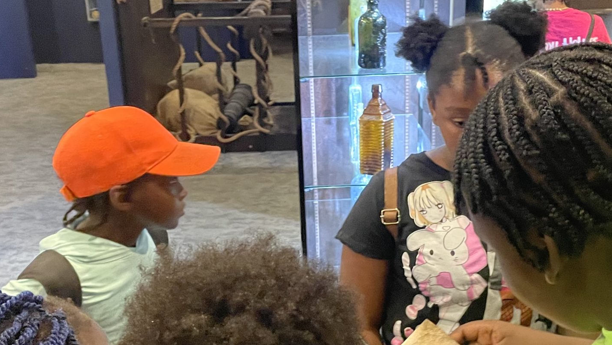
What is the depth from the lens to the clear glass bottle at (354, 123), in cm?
304.1
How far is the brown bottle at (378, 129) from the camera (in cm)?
289.8
